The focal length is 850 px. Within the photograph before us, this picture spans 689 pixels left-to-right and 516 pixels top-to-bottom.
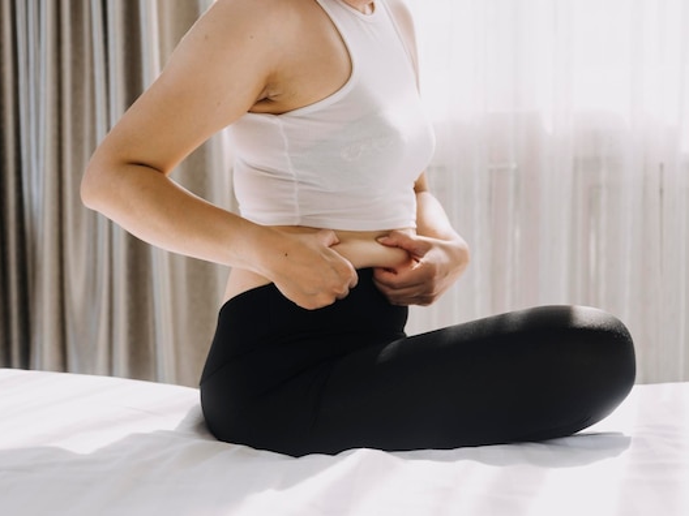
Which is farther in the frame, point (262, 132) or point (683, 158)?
point (683, 158)

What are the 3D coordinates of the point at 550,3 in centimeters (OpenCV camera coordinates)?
(55, -68, 228)

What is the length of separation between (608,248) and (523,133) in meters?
0.39

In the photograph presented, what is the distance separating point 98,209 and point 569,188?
156 centimetres

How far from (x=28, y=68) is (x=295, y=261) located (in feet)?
6.29

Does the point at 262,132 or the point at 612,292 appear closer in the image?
the point at 262,132

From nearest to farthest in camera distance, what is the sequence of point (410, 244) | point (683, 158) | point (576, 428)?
1. point (576, 428)
2. point (410, 244)
3. point (683, 158)

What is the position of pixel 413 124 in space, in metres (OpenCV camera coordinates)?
(0.10, -0.19, 1.20)

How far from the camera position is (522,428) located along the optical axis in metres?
0.93

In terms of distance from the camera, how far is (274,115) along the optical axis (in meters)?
1.09

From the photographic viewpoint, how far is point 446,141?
236 cm

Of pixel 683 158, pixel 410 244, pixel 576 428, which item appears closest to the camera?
pixel 576 428

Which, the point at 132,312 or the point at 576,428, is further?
the point at 132,312

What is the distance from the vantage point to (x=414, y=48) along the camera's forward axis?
146cm

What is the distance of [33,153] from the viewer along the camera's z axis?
255 centimetres

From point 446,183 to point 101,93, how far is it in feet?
3.43

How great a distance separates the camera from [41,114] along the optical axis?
8.26 ft

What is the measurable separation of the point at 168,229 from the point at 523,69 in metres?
1.58

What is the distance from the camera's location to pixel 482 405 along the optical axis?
0.92 m

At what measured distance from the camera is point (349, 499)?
2.36 feet

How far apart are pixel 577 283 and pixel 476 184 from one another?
0.39 m

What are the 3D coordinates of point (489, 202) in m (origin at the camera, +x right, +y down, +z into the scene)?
(0.40, -0.15, 2.35)

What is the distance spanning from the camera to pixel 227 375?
1.04 m
